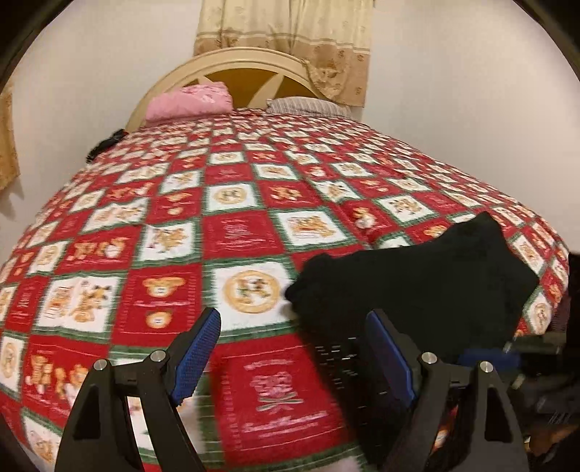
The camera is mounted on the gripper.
Operator: What's the z-distance of the surface at 150,151 from the camera? Give it in mm.
Robot: Roughly 566 millimeters.
Operator: the depth at the surface at 345,66? Give it in mm.
Robot: Roughly 1329 millimeters.
Operator: How far off is the surface at 201,295 from whoever took this picture? Give it in mm.
Robot: Roughly 188 millimeters.
